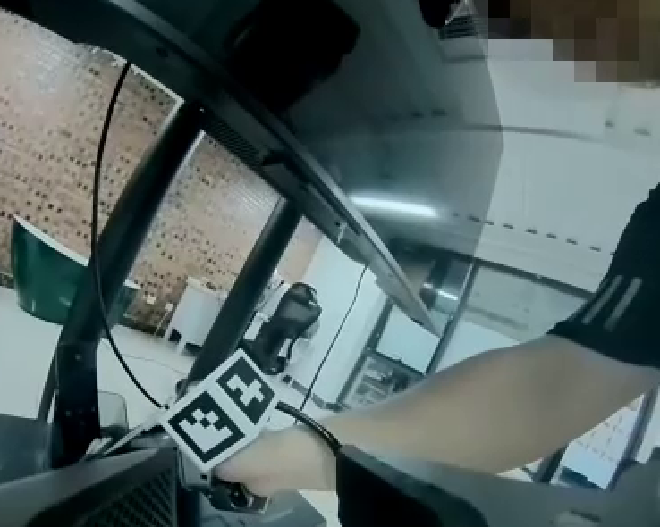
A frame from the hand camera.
Say whether the spot at pixel [389, 204] sits closer to the lens than the spot at pixel [59, 217] does.
(a) No
(b) Yes
b
In this photo, does the spot at pixel [56, 159] lie less than 0.7 m from the point the shot was taken from?
(a) Yes
(b) No
b
Which has more distance from the camera: the spot at pixel [333, 261] or the spot at pixel [77, 249]?
(a) the spot at pixel [333, 261]
(b) the spot at pixel [77, 249]
a
depth from camera for the spot at pixel [50, 284]
(a) 3.1 m
(b) 1.4 m
b
The spot at pixel [77, 249] from the spot at pixel [59, 217], distance?
(a) 0.7 m
(b) 0.4 m
b
does the spot at pixel [61, 347] exceed 0.3 m in distance from the camera
(a) Yes
(b) No
b
